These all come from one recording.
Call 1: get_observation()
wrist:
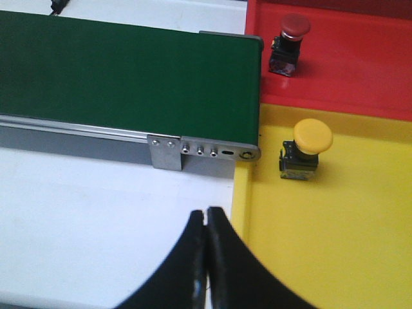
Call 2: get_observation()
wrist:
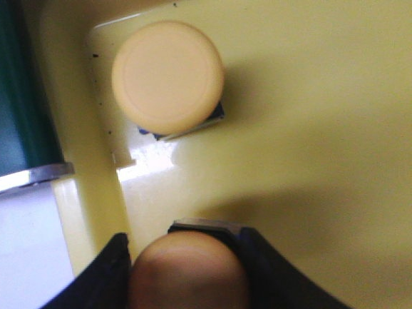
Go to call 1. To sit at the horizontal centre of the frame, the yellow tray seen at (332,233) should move left.
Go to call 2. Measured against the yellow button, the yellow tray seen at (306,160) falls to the right in the image.
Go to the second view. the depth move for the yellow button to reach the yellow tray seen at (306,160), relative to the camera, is farther
